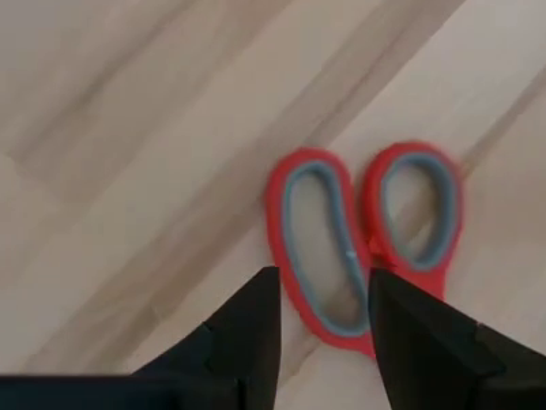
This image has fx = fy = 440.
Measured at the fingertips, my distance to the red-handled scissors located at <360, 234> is 5.0 centimeters.
